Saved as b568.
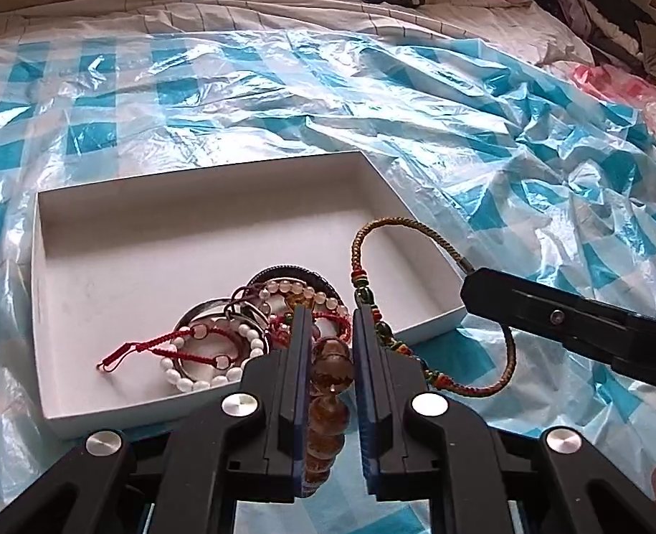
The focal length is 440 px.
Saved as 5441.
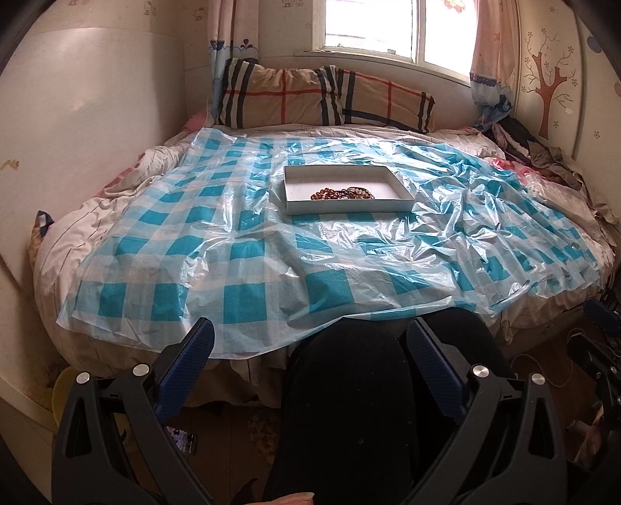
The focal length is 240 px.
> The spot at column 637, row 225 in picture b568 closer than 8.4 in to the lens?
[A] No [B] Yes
[A] No
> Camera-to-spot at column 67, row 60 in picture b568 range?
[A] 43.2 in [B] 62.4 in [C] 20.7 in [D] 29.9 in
[C] 20.7 in
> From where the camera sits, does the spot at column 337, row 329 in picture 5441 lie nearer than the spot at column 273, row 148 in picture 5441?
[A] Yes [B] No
[A] Yes
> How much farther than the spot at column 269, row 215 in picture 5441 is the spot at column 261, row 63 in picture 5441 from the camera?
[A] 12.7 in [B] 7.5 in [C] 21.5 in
[C] 21.5 in
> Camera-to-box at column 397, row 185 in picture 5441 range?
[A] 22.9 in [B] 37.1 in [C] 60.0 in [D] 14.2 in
[A] 22.9 in
